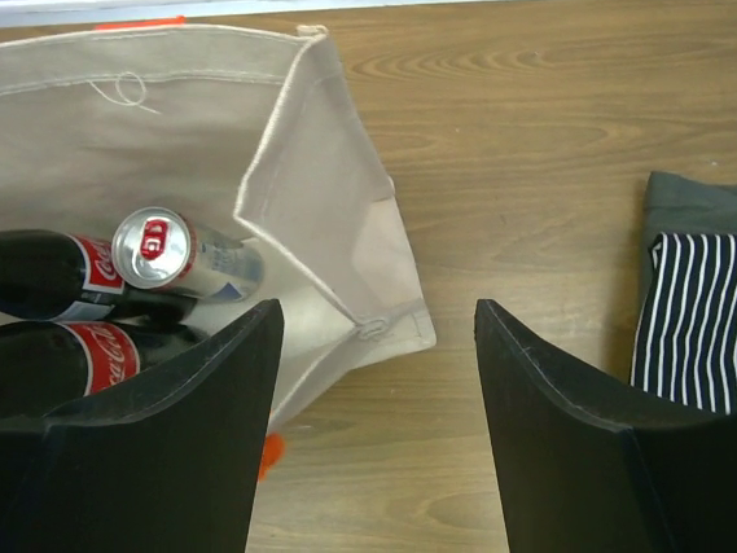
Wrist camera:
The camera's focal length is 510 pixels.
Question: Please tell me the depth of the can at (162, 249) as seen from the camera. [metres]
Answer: 0.315 metres

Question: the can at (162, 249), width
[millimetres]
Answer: 47 millimetres

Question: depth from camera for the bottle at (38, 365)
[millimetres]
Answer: 249 millimetres

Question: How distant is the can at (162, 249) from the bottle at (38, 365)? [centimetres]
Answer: 9.3 centimetres

